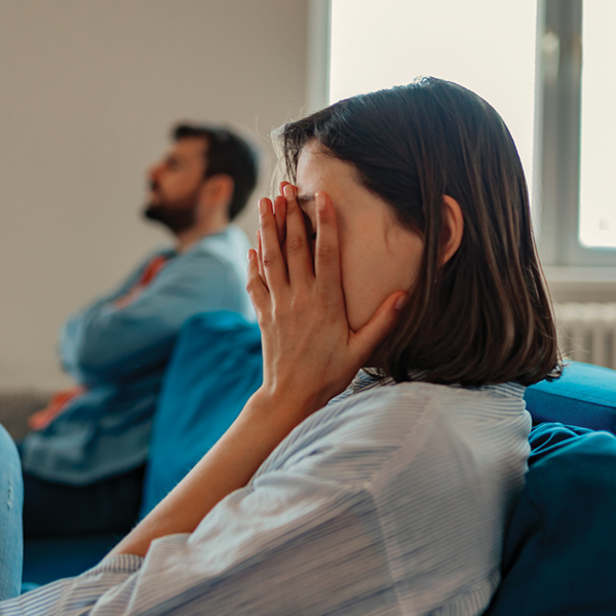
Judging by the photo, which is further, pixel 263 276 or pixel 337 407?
pixel 263 276

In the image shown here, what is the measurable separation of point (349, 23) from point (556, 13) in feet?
2.85

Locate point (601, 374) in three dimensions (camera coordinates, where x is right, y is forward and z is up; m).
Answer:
(0.40, 0.81, -0.09)

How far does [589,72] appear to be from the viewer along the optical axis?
8.22 ft

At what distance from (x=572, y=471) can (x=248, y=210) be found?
2102 mm

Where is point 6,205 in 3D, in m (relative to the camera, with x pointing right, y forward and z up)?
(-1.22, 2.38, 0.41)

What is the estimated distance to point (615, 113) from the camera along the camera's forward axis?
254cm

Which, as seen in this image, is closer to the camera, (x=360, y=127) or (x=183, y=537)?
(x=183, y=537)

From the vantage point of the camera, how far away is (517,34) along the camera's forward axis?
2.52 metres

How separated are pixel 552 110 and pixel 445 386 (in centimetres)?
235

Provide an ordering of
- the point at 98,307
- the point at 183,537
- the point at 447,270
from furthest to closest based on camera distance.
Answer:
the point at 98,307, the point at 447,270, the point at 183,537

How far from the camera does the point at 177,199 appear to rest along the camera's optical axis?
2.15m

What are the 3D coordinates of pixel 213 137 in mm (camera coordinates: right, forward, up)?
(-344, 2143, 620)

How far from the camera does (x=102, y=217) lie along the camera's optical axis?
2.43 meters

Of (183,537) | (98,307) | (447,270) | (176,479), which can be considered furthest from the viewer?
(98,307)

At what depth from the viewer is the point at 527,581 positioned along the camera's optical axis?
1.63ft

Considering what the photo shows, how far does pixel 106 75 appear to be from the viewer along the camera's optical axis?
94.4 inches

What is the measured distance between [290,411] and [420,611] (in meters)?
0.24

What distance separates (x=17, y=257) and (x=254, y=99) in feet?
3.80

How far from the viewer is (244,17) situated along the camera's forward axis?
2420mm

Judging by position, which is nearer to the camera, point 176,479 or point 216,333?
point 176,479

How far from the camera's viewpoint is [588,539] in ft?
1.58

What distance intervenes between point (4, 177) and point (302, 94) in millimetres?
1250
